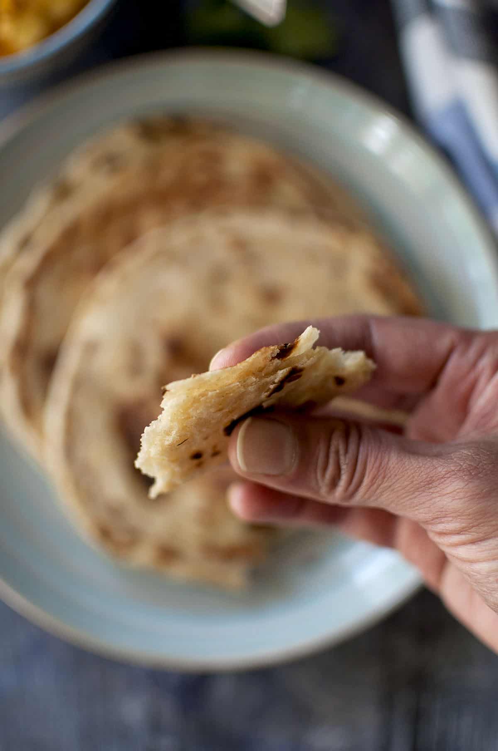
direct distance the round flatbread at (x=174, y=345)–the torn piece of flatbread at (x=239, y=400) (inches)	5
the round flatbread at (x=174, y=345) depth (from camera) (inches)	17
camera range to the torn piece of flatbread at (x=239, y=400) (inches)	12
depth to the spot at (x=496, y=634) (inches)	15
